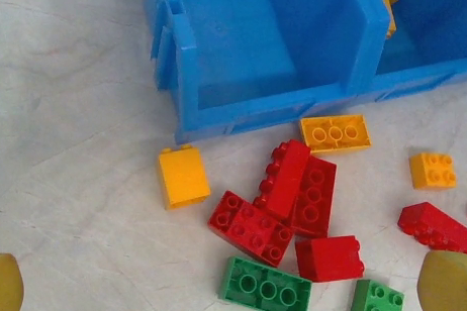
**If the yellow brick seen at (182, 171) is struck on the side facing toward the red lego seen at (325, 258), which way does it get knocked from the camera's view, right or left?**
left

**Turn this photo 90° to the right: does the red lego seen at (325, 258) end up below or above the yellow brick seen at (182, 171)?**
below

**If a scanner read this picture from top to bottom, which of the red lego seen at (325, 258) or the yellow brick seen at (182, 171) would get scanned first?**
the yellow brick

